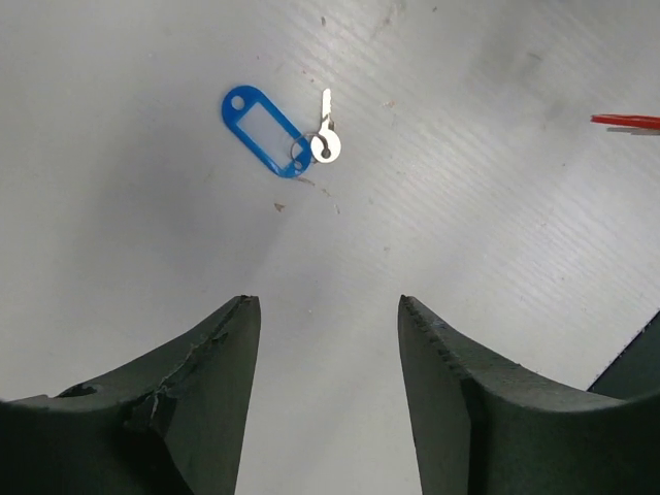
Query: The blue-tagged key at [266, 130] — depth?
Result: 8.3 in
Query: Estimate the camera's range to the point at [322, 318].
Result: 9.7 in
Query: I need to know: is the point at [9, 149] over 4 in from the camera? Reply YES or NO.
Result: YES
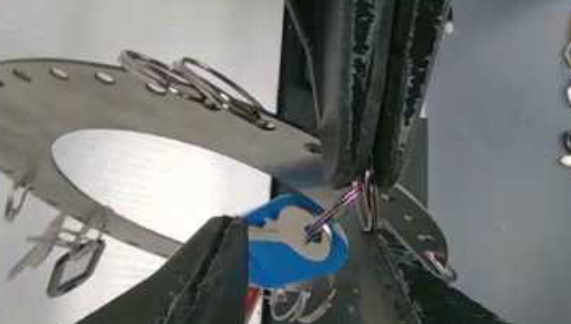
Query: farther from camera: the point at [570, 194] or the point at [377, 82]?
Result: the point at [570, 194]
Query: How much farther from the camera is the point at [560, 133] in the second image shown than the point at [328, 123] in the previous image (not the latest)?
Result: 16.5 in
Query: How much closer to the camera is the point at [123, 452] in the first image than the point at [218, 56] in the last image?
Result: 16.1 in
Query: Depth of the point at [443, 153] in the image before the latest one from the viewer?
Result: 8.8 in
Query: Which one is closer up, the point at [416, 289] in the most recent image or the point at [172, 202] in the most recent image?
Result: the point at [416, 289] in the most recent image
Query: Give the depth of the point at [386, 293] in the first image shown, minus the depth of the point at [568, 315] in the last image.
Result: -13.6 in
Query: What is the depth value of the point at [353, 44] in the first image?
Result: 8.0 in
